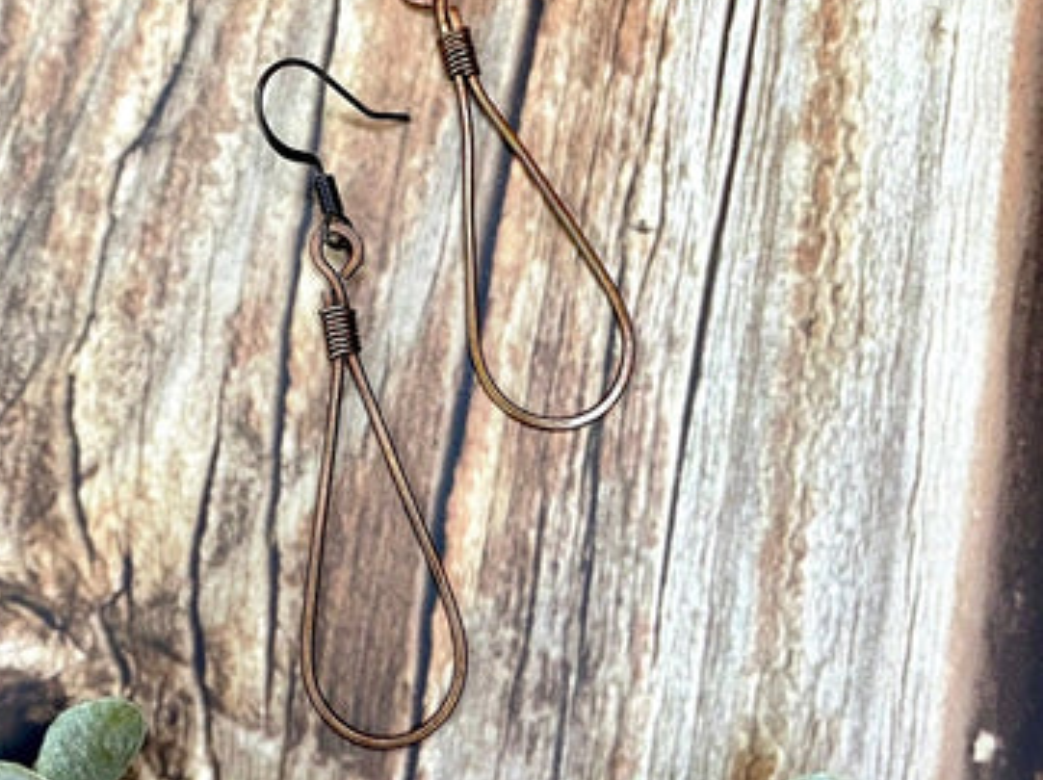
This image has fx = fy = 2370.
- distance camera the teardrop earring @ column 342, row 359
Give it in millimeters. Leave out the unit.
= 227
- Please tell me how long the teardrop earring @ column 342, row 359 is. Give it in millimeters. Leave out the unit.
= 68
